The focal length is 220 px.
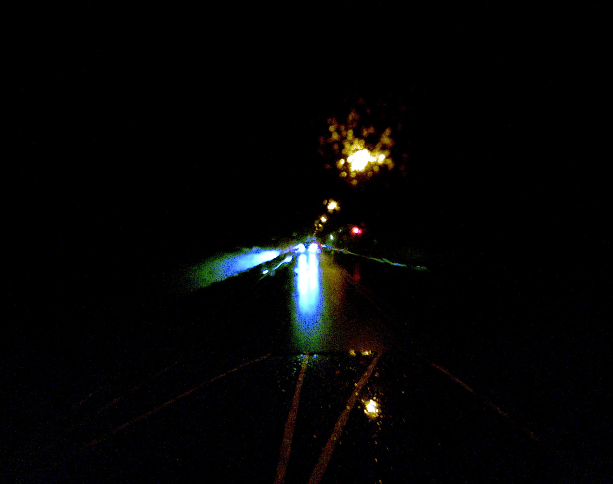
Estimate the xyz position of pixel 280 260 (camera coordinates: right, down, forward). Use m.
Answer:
(-2.37, 1.39, 18.97)

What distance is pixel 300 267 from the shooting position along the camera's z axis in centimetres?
1460

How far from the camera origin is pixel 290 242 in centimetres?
3908

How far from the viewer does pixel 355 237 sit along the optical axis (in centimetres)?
3251

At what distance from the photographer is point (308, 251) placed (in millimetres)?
29567

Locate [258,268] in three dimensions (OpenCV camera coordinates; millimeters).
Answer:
(-3019, 1463, 13112)

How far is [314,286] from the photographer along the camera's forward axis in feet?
26.7

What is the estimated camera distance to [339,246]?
50.2 meters

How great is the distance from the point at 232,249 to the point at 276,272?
10.7 ft

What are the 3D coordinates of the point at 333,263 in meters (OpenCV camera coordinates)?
(1.89, 1.46, 16.12)

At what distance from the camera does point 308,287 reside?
26.4 ft

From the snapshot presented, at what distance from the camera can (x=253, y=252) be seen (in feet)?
43.0

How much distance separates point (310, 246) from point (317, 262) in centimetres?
1206

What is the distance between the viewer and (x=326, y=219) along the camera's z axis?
3219 cm
